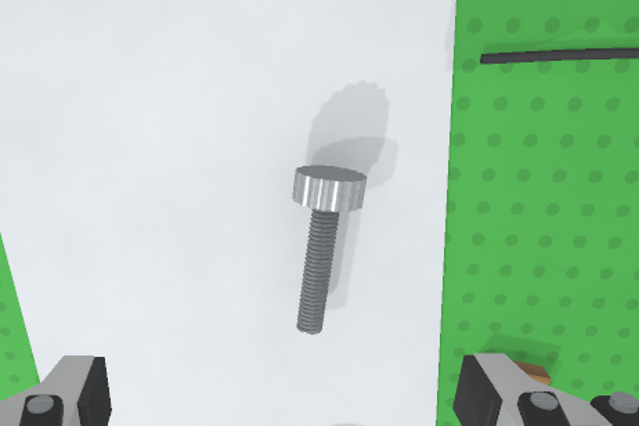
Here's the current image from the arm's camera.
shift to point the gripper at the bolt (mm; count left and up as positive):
(-25, +6)
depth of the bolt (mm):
222
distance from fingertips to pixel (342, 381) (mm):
164
